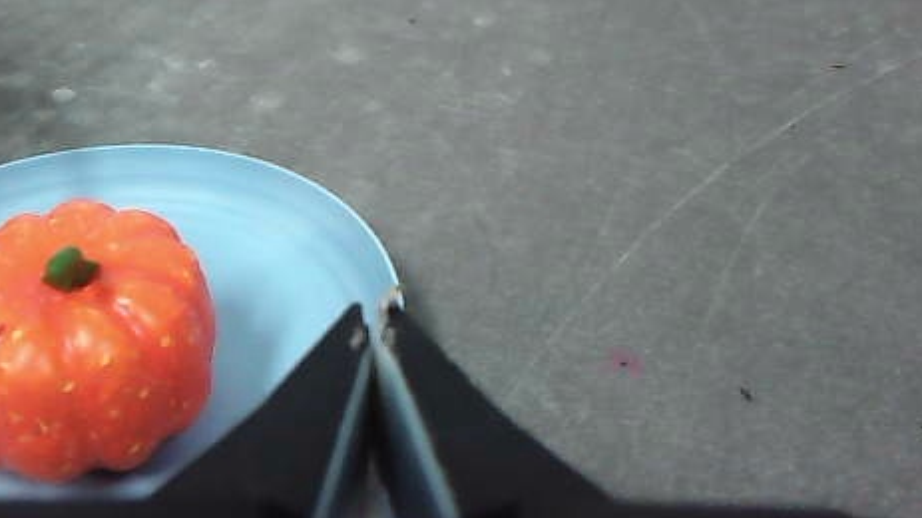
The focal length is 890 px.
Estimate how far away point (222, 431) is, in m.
0.268
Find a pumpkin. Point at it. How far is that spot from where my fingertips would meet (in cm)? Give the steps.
Where the fingertips would meet: pixel (373, 326), depth ≈ 13.4 cm
Pumpkin: pixel (64, 325), depth ≈ 22.9 cm
Ahead = object depth − fingertip depth = 22.9 − 13.4 = 9.5 cm
Right of the fingertips ≈ -7.9 cm
Down from the fingertips ≈ 1.8 cm
Total distance = √(ahead² + right² + down²) = √(9.5² + (-7.9)² + 1.8²) = 12.5 cm
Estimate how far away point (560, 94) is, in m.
0.444
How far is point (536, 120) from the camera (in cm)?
42.2
